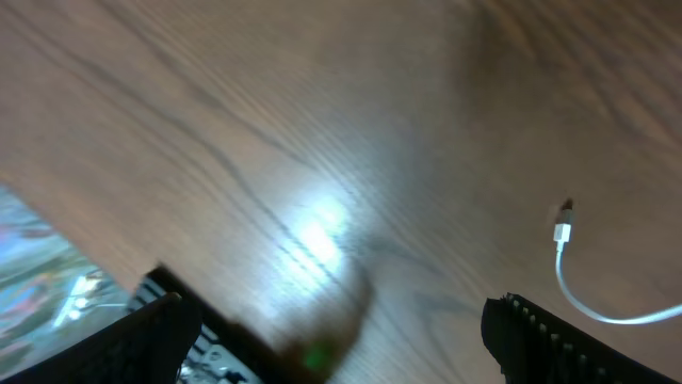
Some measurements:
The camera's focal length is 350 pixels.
distance from the point at (231, 153) to the point at (392, 33) (centimetres)? Leave out the unit.
18.5
distance from the point at (3, 107) to the point at (374, 22) (centimetres)? Leave out the unit.
42.7
distance from the point at (347, 125) to the point at (217, 133) (centimetres)? Leave out the unit.
13.0
How far back from the lens is the point at (392, 33) (centimetres)? Leave out the unit.
28.6
Is the point at (271, 164) less than 60 centimetres from the camera?
Yep
please estimate depth for the point at (217, 133)
(Unit: centimetres) Leave out the unit.
33.8
Tell me how far into the scene the point at (347, 125) sits, measured from the camera. (Unit: centimetres) Leave out the unit.
30.9
